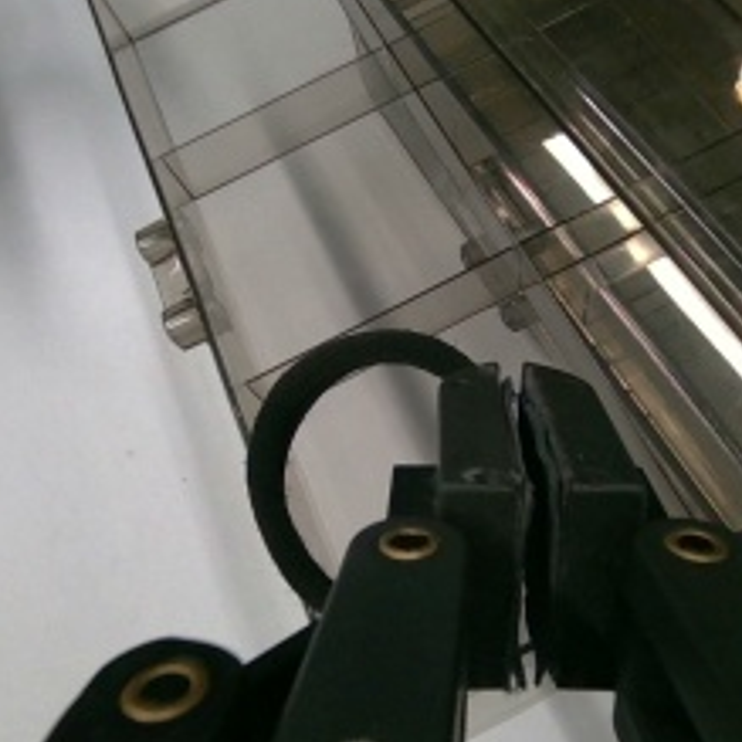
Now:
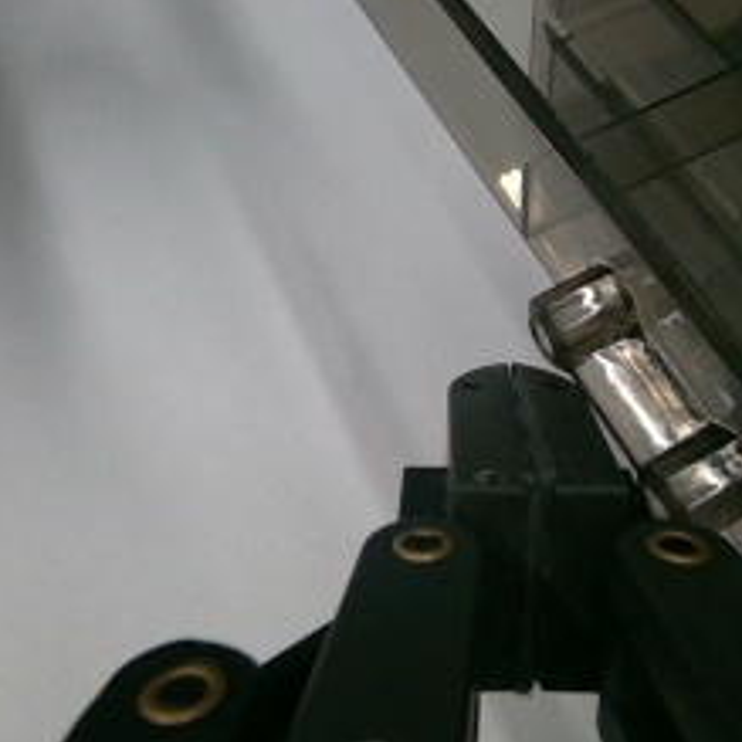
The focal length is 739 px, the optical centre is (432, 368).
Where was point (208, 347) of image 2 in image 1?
[136, 266]
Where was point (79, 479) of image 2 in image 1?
[45, 356]
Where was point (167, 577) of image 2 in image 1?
[102, 414]
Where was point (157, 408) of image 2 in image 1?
[99, 308]
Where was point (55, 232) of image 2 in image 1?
[32, 195]
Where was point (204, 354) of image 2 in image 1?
[133, 271]
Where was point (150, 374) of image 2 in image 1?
[96, 286]
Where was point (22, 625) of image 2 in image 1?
[5, 448]
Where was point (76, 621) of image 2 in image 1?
[41, 444]
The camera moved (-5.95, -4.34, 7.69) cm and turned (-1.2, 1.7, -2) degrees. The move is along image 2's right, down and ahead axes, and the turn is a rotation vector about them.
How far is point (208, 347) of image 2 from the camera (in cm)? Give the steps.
Match in image 1: (136, 266)
Lens distortion: small
Corrected for the turn = (136, 266) rotated by (1.2, -1.7, 2) degrees = (113, 238)
Shift in y = 238 - 347 = -109 px
Pixels from centre = 238 - 368 = -130 px
Depth = (focal length × move down - pixels from centre × move ahead) / shift = (739 × (-4.34) - (-130) × 7.69) / (-109) = (-3207.26 - (-999.7)) / (-109) = -2207.56 / (-109) = 20.3 cm
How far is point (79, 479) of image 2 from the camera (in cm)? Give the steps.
Match in image 1: (45, 356)
Lens distortion: small
Corrected for the turn = (45, 356) rotated by (1.2, -1.7, 2) degrees = (17, 326)
Shift in y = 326 - 479 = -153 px
Pixels from centre = 326 - 368 = -42 px
Depth = (focal length × move down - pixels from centre × move ahead) / shift = (739 × (-4.34) - (-42) × 7.69) / (-153) = (-3207.26 - (-322.98)) / (-153) = -2884.28 / (-153) = 18.9 cm
